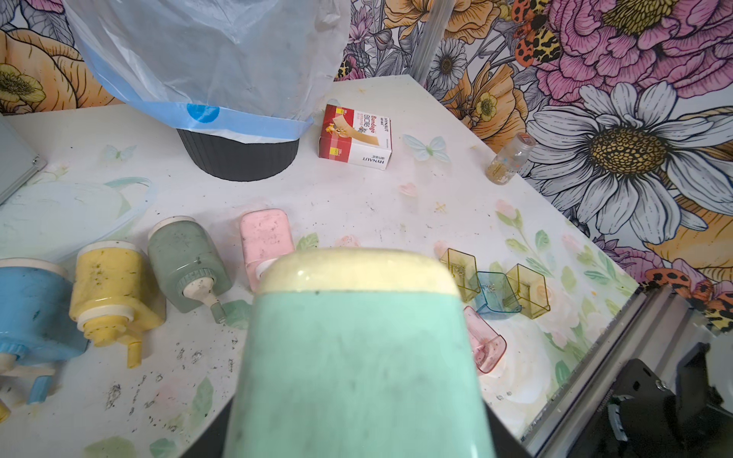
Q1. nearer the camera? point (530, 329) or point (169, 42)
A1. point (169, 42)

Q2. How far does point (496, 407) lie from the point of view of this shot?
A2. roughly 11.9 inches

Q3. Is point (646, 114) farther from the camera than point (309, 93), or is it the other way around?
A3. point (646, 114)

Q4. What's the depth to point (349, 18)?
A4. roughly 12.2 inches

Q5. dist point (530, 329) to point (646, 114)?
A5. roughly 15.9 inches

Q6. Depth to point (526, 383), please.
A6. roughly 12.8 inches

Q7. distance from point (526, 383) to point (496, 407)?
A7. roughly 2.2 inches

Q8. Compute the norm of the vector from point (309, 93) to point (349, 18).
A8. roughly 4.1 inches

